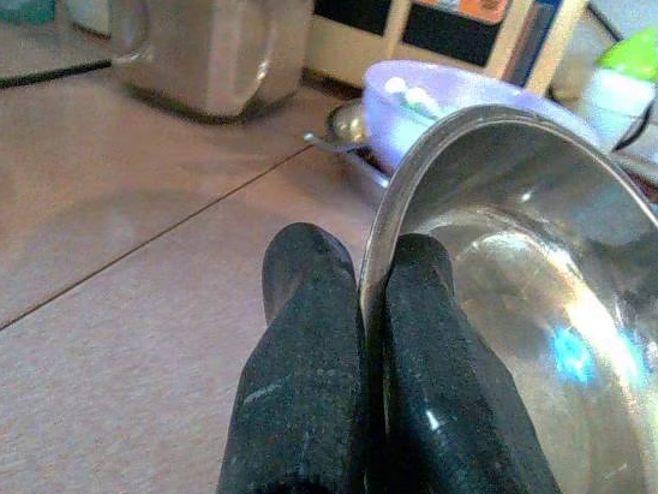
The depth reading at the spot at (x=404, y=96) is 23.0 cm.
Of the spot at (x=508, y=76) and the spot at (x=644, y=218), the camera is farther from the spot at (x=508, y=76).
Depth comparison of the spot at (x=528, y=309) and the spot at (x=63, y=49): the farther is the spot at (x=63, y=49).
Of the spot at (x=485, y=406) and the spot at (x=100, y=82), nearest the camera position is the spot at (x=485, y=406).
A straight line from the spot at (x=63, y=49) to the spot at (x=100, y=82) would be 7.5 cm long.
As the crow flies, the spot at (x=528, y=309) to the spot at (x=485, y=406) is 12.3 cm.
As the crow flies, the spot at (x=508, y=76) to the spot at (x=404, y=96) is 17.5 cm.
